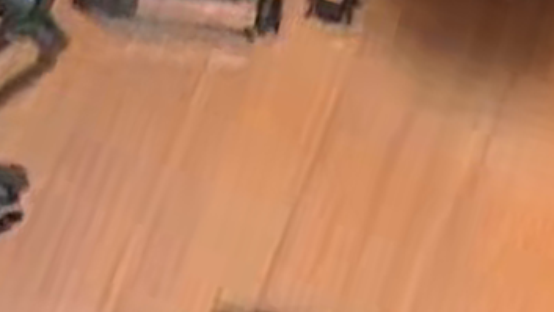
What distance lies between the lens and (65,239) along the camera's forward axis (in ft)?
1.087

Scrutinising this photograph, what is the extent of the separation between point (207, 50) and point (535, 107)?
0.090 meters

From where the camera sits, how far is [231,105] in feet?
1.127

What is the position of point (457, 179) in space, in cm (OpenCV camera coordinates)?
(4.7, 0.6, 33.3)

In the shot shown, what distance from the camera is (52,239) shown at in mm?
331

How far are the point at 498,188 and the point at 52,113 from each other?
122 mm

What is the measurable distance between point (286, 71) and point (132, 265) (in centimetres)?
6.7

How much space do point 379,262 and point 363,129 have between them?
36 mm

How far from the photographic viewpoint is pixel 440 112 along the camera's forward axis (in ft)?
1.105

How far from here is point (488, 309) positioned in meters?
0.322

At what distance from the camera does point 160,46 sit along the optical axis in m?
0.348

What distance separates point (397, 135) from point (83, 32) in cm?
9.3

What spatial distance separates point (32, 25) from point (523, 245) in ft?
0.481

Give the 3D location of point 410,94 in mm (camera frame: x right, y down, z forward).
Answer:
(36, -17, 339)

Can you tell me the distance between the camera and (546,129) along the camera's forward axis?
0.333 meters

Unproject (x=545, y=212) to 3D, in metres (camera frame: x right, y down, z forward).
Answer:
(0.069, 0.014, 0.328)

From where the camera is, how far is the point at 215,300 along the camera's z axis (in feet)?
1.064

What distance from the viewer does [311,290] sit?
1.070 feet
